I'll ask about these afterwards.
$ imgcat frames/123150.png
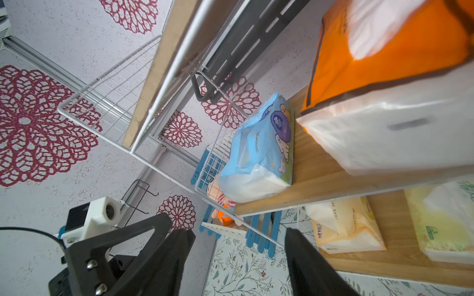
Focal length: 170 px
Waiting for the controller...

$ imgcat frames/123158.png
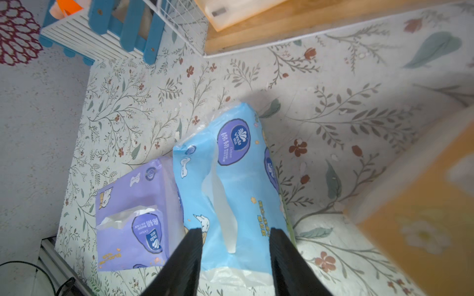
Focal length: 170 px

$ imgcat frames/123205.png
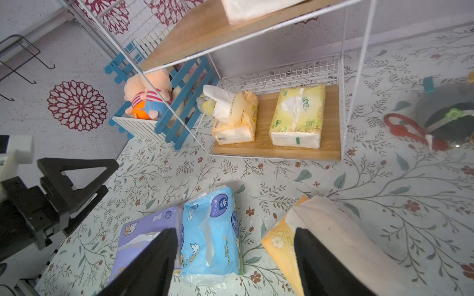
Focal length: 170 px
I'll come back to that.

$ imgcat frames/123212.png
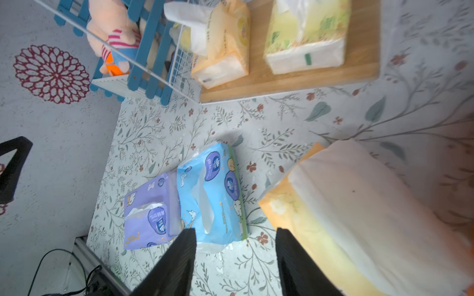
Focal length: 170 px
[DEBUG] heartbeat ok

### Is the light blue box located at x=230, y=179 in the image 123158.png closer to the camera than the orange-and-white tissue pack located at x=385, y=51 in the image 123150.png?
No

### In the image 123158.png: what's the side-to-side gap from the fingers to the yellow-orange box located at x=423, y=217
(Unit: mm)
Right: 92 mm

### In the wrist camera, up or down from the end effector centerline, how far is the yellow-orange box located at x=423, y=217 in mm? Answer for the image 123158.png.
Up: 22 mm

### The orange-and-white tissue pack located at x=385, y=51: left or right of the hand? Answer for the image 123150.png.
Right

